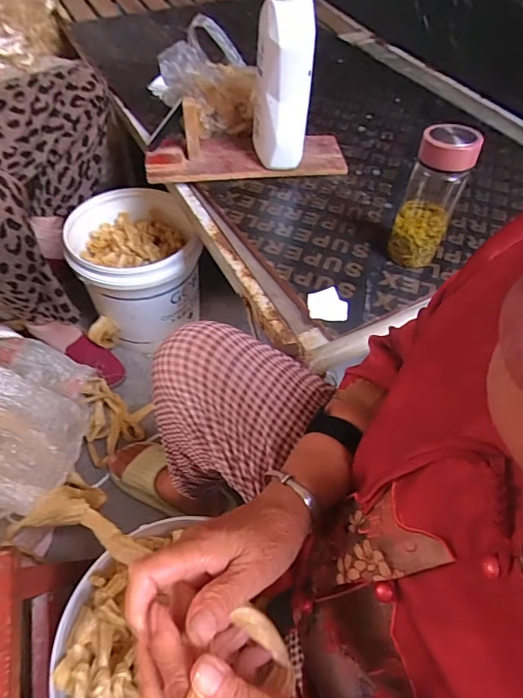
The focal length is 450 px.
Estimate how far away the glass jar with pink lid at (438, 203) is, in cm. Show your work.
Edges: (458, 124), (409, 269)
Actual size ≈ 21.2 cm
Apparent size = √((458 − 409)² + (269 − 124)²) = 153 px
Distance = focal length × actual size / apparent size = 450 × 21.2 / 153 = 62.4 cm
